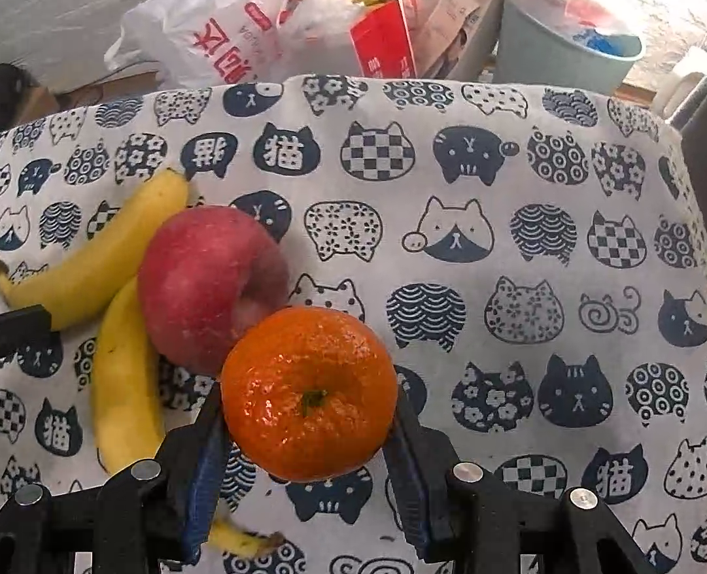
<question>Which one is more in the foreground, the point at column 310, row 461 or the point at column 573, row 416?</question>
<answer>the point at column 310, row 461</answer>
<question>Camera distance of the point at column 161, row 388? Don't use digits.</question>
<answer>nineteen centimetres</answer>
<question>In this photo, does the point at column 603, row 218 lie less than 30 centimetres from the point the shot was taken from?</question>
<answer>yes</answer>
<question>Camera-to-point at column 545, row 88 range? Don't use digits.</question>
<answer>twenty-two centimetres</answer>
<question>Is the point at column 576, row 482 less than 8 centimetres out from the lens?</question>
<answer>no</answer>
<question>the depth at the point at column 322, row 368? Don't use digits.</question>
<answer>nine centimetres</answer>
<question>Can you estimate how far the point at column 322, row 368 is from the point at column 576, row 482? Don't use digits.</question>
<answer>sixteen centimetres</answer>
